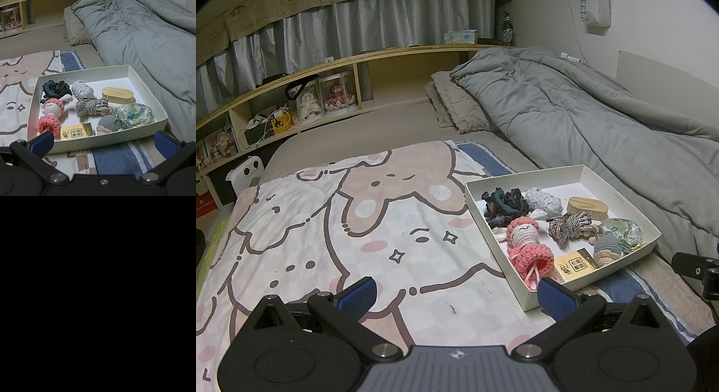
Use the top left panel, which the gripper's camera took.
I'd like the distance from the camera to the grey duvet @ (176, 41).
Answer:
48.2 centimetres
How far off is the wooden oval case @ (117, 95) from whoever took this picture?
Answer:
43.9 centimetres
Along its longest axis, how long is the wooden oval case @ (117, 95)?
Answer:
9.5 centimetres
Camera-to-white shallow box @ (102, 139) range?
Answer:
31.2 centimetres
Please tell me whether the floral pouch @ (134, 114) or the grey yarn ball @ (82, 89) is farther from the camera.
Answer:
the grey yarn ball
